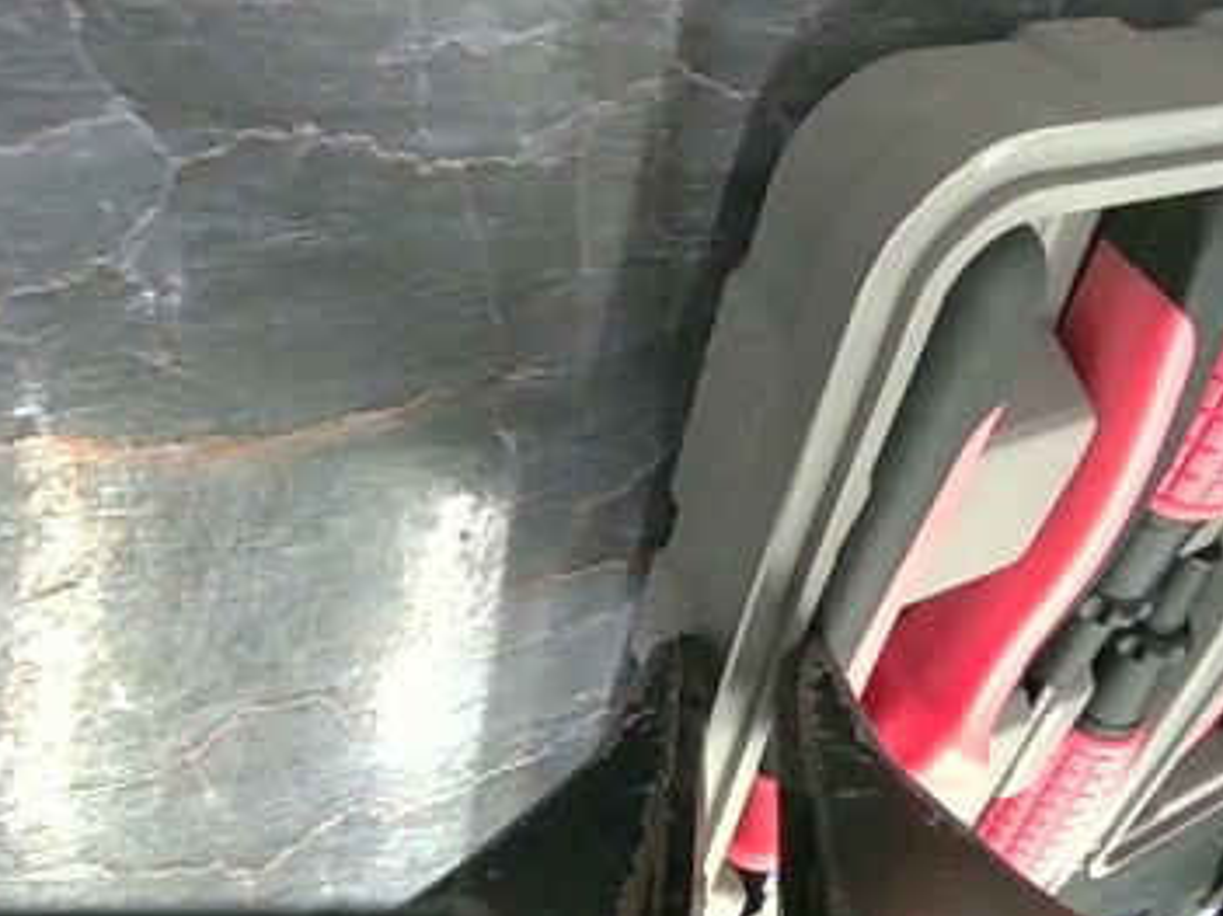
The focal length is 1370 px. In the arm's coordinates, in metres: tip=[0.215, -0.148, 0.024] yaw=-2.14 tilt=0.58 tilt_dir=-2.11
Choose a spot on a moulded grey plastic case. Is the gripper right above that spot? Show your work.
Moulded grey plastic case: at (942, 151)
Spot straight below the gripper: (642, 549)
Gap right in the picture ≈ 0.017 m
Gap up in the picture ≈ 0.063 m
Picture right, in the arm's axes = (cos(yaw), sin(yaw)) = (cos(-2.14), sin(-2.14)) = (-0.539, -0.842)
Picture up, in the arm's axes = (-sin(yaw), cos(yaw)) = (0.842, -0.539)
Move = gap right × picture right + gap up × picture up = 0.017 × (-0.539, -0.842) + 0.063 × (0.842, -0.539) = (0.044, -0.048) m
Target = tip + move = (0.215, -0.148) + (0.044, -0.048) = (0.259, -0.196) m
Length of the move = √(0.044² + (-0.048)²) = 0.065 m
Lined up (within 0.02 m)? 0.065 ≥ 0.02, so no
